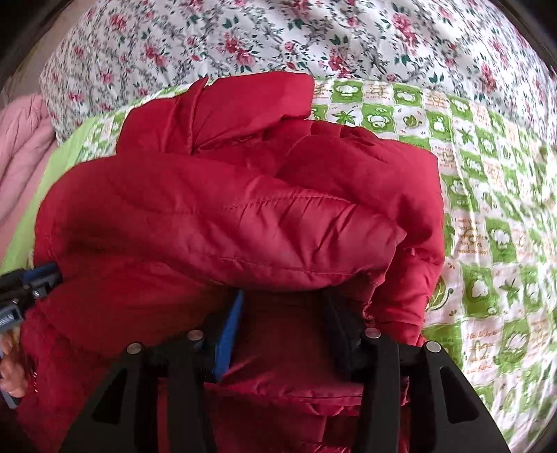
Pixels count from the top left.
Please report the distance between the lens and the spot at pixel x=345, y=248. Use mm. 96 millimeters from the camera.
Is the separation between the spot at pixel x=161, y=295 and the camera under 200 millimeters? yes
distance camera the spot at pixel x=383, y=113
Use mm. The depth is 197 millimeters.
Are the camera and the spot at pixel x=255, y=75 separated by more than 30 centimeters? no
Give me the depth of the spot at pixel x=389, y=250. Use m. Close to 0.095 meters.
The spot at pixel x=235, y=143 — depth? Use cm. About 18.2 centimeters.
